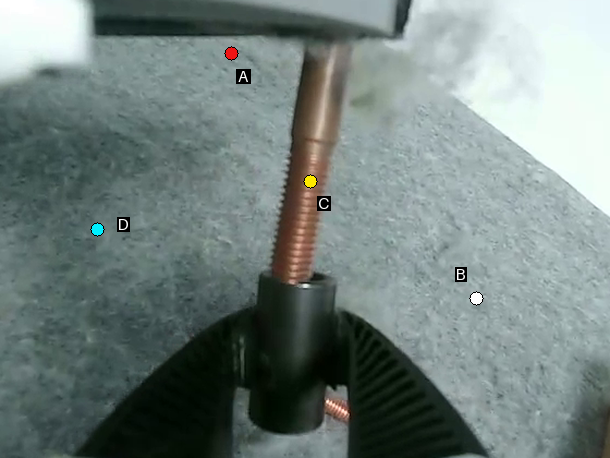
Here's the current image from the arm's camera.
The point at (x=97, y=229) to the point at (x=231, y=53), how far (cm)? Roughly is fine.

They're about 19 cm apart.

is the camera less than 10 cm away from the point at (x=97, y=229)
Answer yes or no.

no

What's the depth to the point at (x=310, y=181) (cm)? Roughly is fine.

The point at (x=310, y=181) sits about 11 cm away.

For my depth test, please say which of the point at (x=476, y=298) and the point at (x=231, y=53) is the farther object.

The point at (x=231, y=53), it's more distant.

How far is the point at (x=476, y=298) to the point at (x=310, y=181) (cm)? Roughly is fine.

Just about 21 cm.

